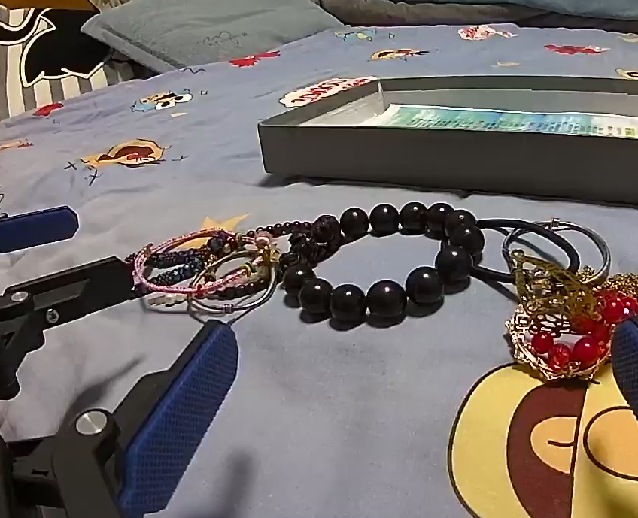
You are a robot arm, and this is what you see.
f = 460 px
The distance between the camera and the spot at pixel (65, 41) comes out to 95 centimetres.
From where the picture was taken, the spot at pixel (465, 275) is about 17 centimetres away.
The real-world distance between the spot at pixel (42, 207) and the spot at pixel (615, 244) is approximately 43 centimetres.
